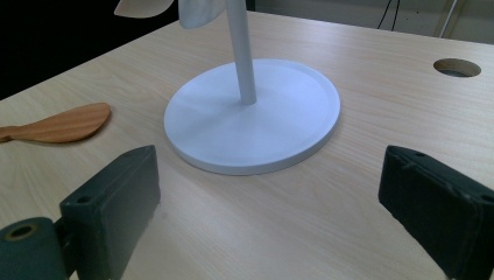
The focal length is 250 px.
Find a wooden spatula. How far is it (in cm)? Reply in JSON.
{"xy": [62, 124], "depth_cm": 32.9}
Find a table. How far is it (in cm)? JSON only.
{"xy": [360, 162], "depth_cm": 23.3}
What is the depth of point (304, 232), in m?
0.19
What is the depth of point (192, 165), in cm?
25.7
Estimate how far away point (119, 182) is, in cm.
7.0
